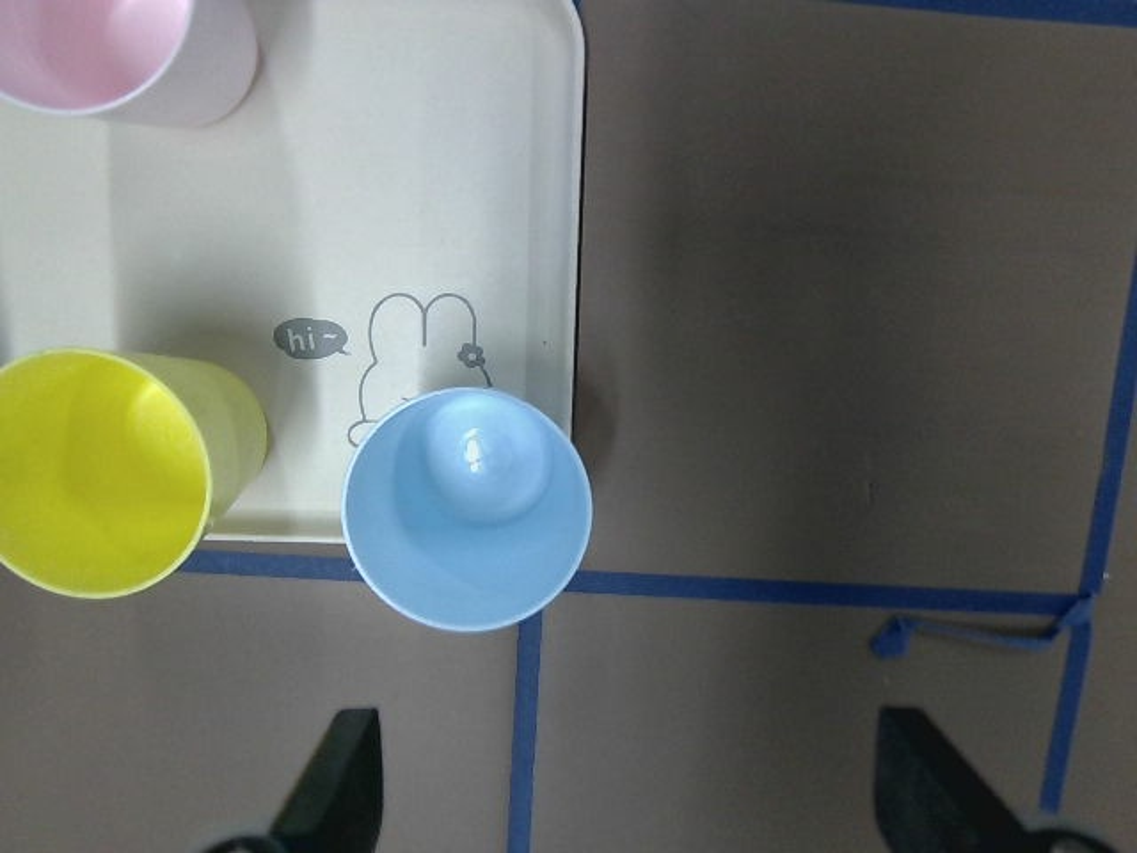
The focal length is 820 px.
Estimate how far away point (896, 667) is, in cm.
34.5
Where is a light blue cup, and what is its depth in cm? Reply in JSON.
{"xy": [464, 505], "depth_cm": 32.5}
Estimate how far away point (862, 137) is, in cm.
31.2
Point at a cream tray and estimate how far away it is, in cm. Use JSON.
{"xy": [445, 198], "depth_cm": 31.2}
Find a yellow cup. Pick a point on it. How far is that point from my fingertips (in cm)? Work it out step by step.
Where the fingertips would meet: at (636, 725), depth ≈ 16.0 cm
Yellow cup: at (107, 471), depth ≈ 29.6 cm
Ahead = object depth − fingertip depth = 29.6 − 16.0 = 13.6 cm
Right of the fingertips ≈ -18.0 cm
Down from the fingertips ≈ -4.2 cm
Total distance = √(ahead² + right² + down²) = √(13.6² + (-18.0)² + (-4.2)²) = 22.9 cm
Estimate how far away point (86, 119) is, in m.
0.304
